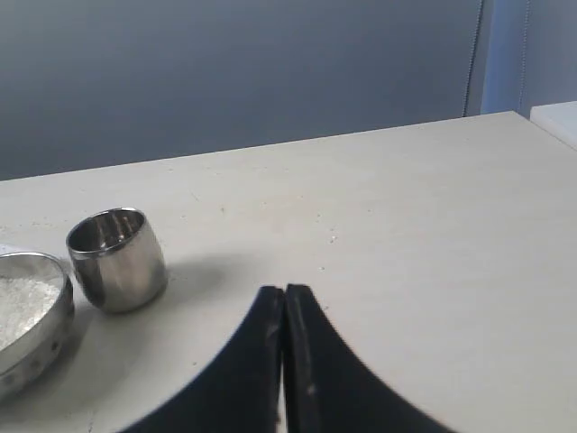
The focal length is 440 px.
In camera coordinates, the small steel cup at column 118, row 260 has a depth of 37 cm.
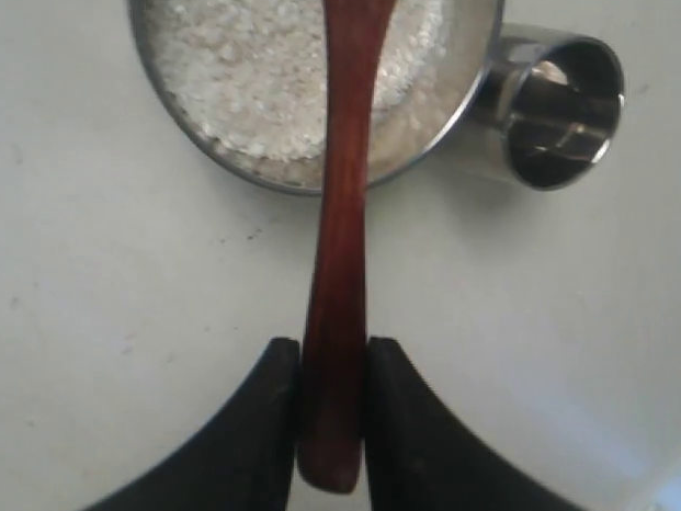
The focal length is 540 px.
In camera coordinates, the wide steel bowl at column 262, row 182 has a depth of 19 cm.
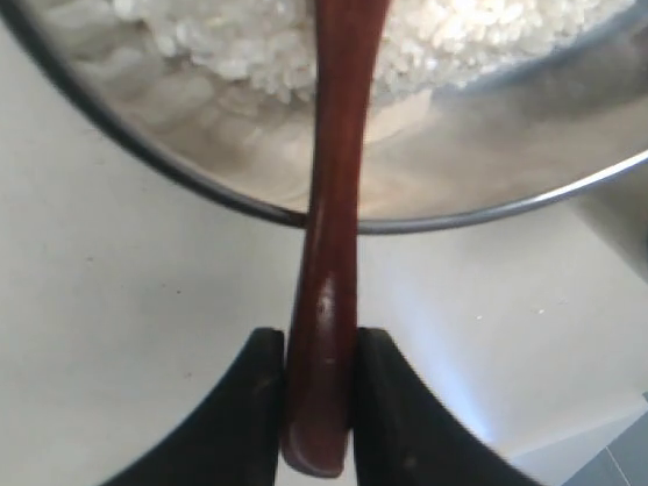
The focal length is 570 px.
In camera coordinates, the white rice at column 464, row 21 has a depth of 11 cm.
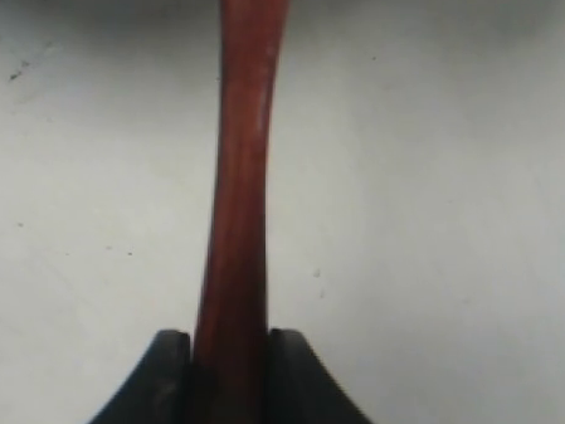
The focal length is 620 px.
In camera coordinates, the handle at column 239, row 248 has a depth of 10 cm.
